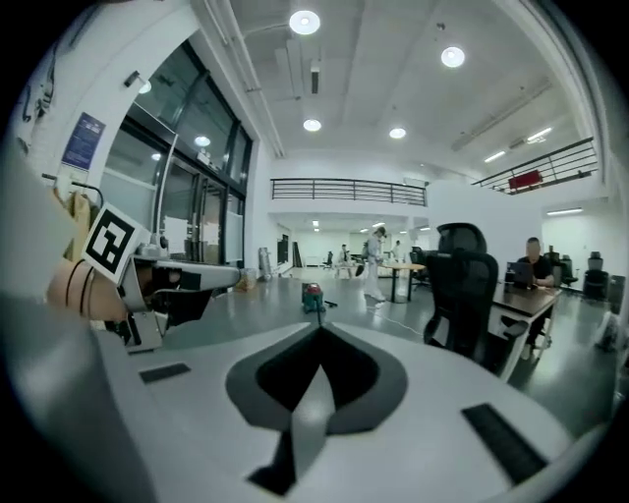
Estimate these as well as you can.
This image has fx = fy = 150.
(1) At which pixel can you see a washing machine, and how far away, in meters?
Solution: I can't answer that: there isn't a washing machine in the photo.
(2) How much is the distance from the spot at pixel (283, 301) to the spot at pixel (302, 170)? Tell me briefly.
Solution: Estimated: 4.89 m.
